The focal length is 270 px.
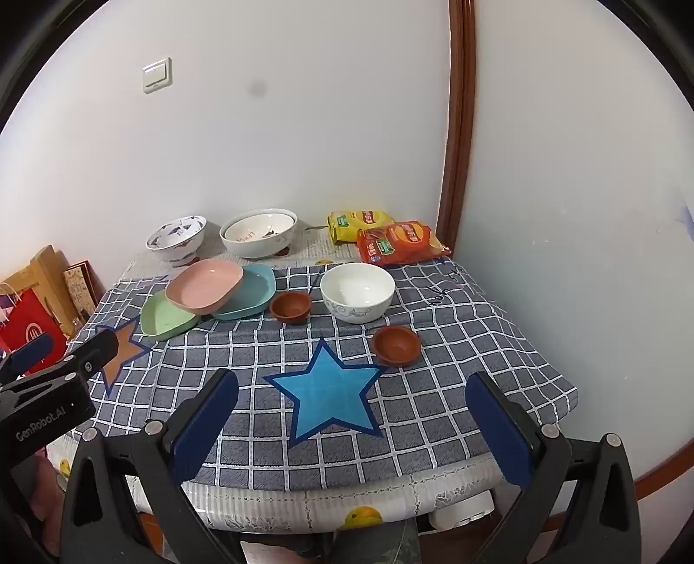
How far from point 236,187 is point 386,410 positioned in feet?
2.139

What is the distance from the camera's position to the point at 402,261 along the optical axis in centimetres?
56.0

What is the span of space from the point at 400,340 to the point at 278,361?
0.614ft

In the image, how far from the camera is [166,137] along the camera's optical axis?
0.498 meters

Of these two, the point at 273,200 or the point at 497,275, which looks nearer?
the point at 497,275

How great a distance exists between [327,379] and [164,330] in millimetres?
331

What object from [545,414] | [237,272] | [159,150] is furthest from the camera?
[159,150]

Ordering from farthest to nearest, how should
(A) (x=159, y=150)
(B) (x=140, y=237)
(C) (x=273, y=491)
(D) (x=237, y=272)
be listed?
(B) (x=140, y=237), (A) (x=159, y=150), (D) (x=237, y=272), (C) (x=273, y=491)

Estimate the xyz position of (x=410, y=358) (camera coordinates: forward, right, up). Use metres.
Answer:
(0.371, 0.083, -0.089)

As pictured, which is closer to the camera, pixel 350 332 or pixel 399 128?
pixel 350 332

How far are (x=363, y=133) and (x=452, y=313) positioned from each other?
508 mm

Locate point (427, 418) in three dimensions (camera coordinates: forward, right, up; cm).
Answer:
(30.9, 9.7, -15.8)

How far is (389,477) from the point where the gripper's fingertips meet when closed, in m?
0.210

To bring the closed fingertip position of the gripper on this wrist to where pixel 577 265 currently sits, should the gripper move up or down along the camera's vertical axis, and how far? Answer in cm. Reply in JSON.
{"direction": "up", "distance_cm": 9.2}

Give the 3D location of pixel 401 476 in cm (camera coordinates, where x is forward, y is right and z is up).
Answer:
(25.4, 5.7, -20.8)

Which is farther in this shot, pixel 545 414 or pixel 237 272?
pixel 237 272

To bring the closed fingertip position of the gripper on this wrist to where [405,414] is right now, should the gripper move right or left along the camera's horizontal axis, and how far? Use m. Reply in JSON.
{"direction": "right", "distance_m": 0.068}

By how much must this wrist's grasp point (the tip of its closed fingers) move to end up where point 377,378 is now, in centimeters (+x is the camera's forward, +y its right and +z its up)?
(23.2, 3.4, -7.9)

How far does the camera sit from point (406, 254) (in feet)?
1.813

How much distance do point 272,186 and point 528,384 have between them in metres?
0.731

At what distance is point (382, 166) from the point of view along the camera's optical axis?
2.222 ft

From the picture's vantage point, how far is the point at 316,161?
25.23 inches

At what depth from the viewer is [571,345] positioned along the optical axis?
377mm

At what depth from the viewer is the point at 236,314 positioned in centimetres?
43.1

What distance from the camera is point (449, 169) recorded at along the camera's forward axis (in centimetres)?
67.5

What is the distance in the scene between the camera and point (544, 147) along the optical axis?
36.4 cm

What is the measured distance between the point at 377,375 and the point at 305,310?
158 millimetres
